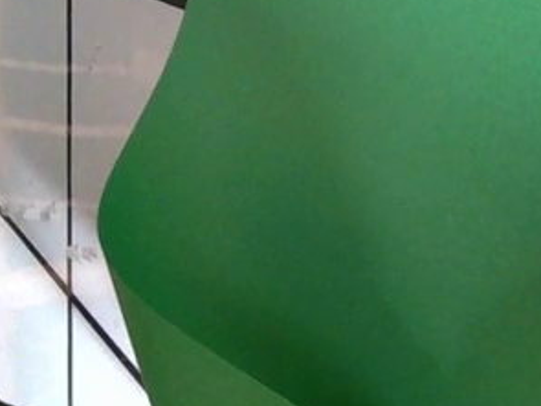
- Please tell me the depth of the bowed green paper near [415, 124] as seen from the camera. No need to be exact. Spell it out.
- four inches
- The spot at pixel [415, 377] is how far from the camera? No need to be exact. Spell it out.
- four inches
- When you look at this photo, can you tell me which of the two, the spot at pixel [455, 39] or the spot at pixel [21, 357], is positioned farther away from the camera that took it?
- the spot at pixel [21, 357]
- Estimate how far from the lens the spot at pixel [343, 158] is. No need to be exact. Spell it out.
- four inches
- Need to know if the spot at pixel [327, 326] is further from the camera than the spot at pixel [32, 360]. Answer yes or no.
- no
